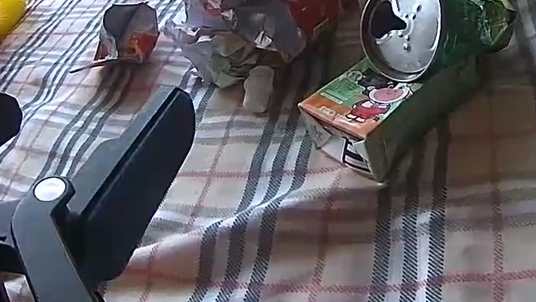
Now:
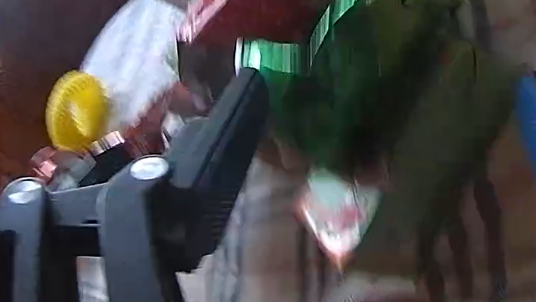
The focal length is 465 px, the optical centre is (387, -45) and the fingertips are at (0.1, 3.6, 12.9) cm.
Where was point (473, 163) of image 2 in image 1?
[437, 121]
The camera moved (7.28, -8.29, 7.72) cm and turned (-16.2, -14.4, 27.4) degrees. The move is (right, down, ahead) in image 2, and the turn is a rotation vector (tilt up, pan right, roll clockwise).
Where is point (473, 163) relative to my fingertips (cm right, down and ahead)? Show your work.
In image 1: (437, 121)
Lens distortion: significant, but it mostly cancels in the depth
With the camera's turn undone = (437, 121) rotated by (16.2, 14.4, -27.4) degrees = (595, -76)
Disparity in y = -76 - 163 = -239 px
Pixels from centre = -76 - (-45) = -31 px
Depth = (focal length * move down - pixels from centre * move ahead) / disparity = (465 * (-8.29) - (-31) * 7.72) / (-239) = (-3854.85 - (-239.32)) / (-239) = -3615.53 / (-239) = 15.1 cm
Right of the camera ~ 3.1 cm
Down from the camera ~ 7.4 cm
From the fingertips = (right, down, depth) - fingertips = (3.1, 7.4, 15.1) - (0.1, 3.6, 12.9) = (3.0, 3.8, 2.2) cm
Between the fingers? no
